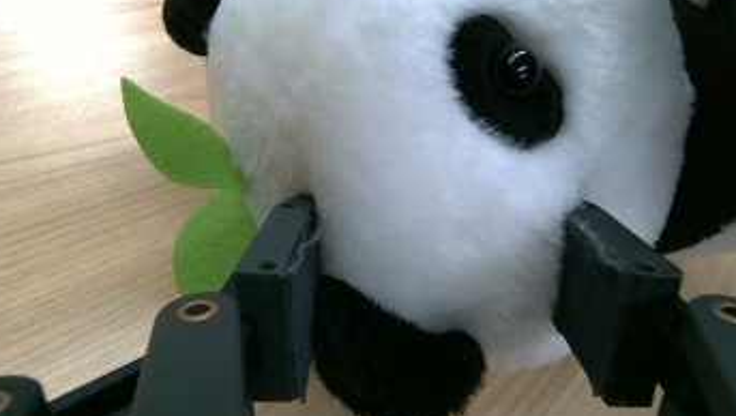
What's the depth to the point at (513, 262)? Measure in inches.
3.4 inches
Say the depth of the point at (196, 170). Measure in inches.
4.8 inches
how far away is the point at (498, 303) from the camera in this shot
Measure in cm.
9.0 centimeters
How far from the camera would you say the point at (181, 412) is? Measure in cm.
5.1 centimeters
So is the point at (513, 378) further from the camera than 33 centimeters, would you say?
nope
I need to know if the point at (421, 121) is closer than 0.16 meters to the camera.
yep
